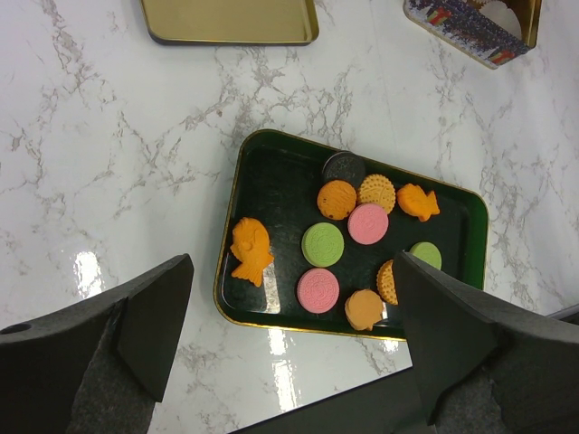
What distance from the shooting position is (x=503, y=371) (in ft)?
0.23

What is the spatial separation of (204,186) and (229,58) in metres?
0.13

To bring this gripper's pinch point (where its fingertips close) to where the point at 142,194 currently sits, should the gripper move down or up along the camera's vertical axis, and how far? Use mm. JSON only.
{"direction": "up", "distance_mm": 39}

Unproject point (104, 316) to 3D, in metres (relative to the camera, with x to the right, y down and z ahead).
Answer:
(-0.045, 0.023, 0.083)

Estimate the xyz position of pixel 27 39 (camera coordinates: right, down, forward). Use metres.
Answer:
(-0.218, -0.146, 0.287)

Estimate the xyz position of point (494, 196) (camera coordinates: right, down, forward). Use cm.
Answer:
(26.7, -2.9, 47.2)

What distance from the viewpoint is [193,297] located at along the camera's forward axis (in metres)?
0.32

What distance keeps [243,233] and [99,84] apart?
18.0 centimetres

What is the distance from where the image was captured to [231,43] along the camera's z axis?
34.7 centimetres

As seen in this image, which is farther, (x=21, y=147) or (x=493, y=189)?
(x=493, y=189)

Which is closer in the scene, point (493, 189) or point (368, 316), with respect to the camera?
point (368, 316)

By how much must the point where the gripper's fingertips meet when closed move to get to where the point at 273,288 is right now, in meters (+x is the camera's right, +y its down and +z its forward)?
(-0.019, 0.050, 0.194)

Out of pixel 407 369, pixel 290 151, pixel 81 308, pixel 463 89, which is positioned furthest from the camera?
pixel 463 89

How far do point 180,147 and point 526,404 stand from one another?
1.036 ft

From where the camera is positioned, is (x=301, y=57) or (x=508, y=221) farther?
(x=508, y=221)

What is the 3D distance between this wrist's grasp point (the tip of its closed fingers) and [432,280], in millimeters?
60

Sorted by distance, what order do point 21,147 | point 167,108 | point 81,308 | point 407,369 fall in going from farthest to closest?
1. point 407,369
2. point 167,108
3. point 21,147
4. point 81,308

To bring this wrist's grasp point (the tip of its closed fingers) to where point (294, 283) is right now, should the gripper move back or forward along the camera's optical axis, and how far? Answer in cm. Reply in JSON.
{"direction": "forward", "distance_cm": 20.2}

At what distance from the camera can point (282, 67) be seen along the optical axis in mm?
371

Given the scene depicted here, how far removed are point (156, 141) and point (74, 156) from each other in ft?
0.22

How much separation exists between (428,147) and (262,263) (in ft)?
0.84

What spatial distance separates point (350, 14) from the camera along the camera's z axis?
410 millimetres

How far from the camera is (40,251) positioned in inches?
10.95

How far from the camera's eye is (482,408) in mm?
79

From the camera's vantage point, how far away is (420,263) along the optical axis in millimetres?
126

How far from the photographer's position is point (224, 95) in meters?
0.35

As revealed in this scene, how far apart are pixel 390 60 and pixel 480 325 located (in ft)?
1.36
